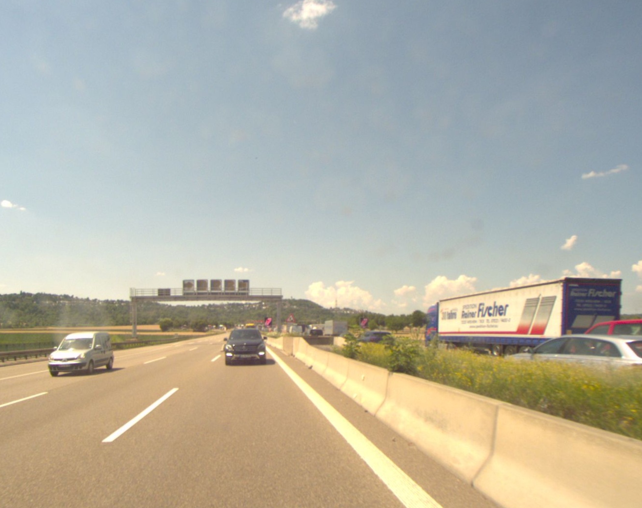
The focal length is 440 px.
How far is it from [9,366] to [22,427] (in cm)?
1842

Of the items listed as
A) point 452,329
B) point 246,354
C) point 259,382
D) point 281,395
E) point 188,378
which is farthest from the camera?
point 452,329

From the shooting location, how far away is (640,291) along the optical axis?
842 inches

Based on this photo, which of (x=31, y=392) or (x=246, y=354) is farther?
(x=246, y=354)

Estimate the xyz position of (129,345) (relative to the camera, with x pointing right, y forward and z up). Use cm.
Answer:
(-2217, 4739, -1026)

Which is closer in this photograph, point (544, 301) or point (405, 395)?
point (405, 395)

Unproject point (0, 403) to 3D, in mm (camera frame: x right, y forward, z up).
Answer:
(-8263, 9796, -3713)

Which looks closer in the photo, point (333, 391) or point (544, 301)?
point (333, 391)

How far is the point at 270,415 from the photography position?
8291mm

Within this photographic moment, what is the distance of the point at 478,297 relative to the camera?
29.9 m

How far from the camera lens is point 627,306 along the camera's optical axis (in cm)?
2142

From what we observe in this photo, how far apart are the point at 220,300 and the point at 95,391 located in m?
48.8

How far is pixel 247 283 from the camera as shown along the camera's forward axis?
59420 millimetres

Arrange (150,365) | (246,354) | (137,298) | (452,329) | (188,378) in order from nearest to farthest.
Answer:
(188,378), (246,354), (150,365), (452,329), (137,298)

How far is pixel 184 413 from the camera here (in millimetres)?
8527

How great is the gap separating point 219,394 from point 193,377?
15.0 ft

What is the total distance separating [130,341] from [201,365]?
1197 inches

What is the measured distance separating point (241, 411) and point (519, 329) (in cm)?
2037

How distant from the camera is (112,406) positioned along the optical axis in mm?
9302

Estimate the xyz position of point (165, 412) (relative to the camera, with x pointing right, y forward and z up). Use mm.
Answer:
(-3353, 8677, -3321)

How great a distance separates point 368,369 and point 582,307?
14444 millimetres

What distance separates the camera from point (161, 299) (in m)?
58.4

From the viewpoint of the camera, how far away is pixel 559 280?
22731 mm
